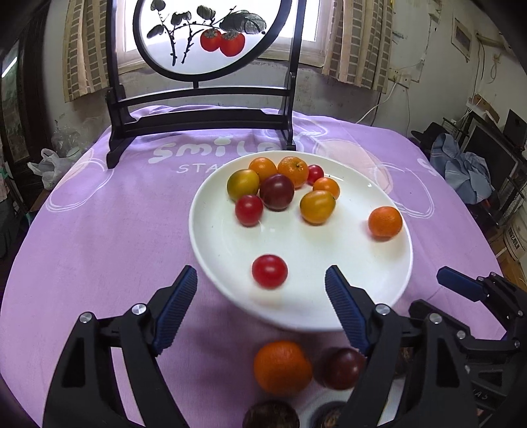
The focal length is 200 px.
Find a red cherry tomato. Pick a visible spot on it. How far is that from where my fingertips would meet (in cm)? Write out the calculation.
Where the fingertips would meet: pixel (260, 269), depth ≈ 13.1 cm
Red cherry tomato: pixel (269, 271), depth ≈ 15.9 cm
Ahead = object depth - fingertip depth = 15.9 - 13.1 = 2.8 cm
Right of the fingertips ≈ 0.8 cm
Down from the fingertips ≈ 0.9 cm
Total distance = √(ahead² + right² + down²) = √(2.8² + 0.8² + 0.9²) = 3.0 cm
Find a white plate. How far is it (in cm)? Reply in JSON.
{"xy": [379, 293], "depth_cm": 16.4}
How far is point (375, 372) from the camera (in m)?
0.041
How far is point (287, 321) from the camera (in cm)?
12.9
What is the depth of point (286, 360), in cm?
10.6
